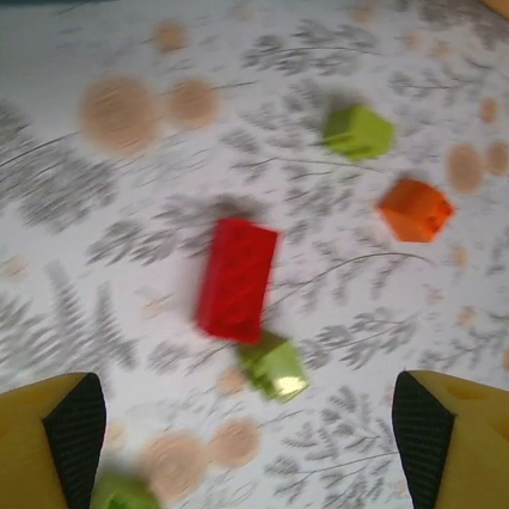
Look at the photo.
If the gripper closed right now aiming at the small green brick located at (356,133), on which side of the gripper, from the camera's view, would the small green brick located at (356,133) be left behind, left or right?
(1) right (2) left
(1) right
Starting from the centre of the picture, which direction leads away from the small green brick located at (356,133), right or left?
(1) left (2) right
(1) left
